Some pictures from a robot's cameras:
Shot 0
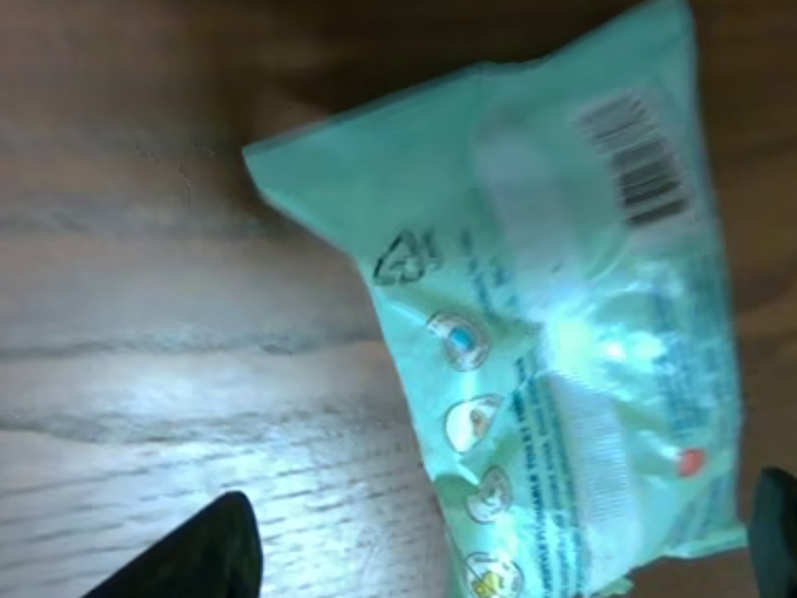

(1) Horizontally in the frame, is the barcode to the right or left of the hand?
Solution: right
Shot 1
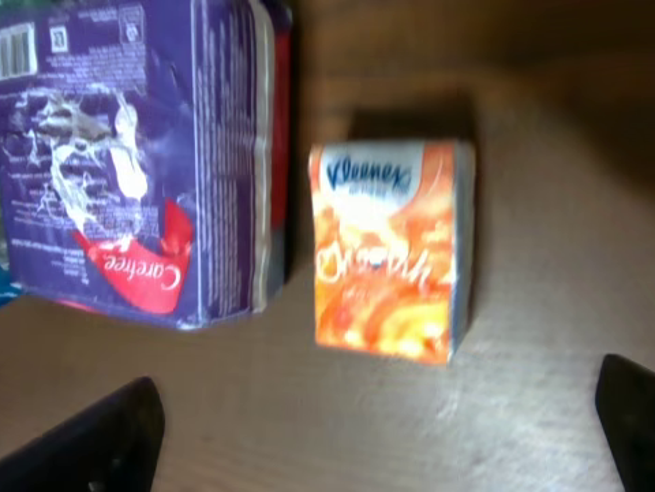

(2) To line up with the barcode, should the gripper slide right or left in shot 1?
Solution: left
